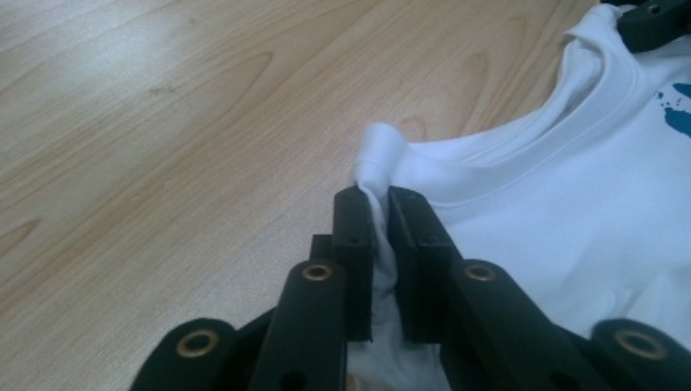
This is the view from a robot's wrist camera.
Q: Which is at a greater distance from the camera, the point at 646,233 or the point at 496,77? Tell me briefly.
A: The farther one is the point at 496,77.
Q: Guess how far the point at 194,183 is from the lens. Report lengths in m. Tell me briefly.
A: The camera is 0.116m from the point at 194,183.
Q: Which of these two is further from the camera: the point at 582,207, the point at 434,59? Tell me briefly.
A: The point at 434,59 lies farther out.
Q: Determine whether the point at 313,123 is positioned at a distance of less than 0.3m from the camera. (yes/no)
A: yes
